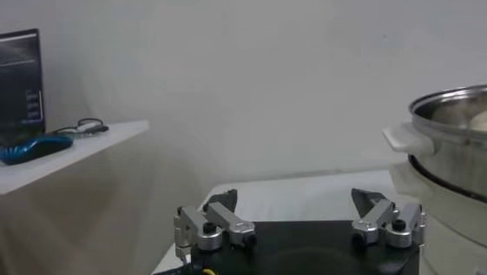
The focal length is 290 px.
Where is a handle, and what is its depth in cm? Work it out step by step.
Pixel: (408, 141)
Endpoints: (385, 139), (430, 139)
Apparent size = 430 - 385 = 45 px
Actual size ~ 5.2 cm
Depth = focal length * actual size / apparent size = 290 * 5.2 / 45 = 33.5 cm
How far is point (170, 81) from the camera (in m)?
0.75
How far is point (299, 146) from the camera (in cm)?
74.5
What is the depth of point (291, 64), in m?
0.70
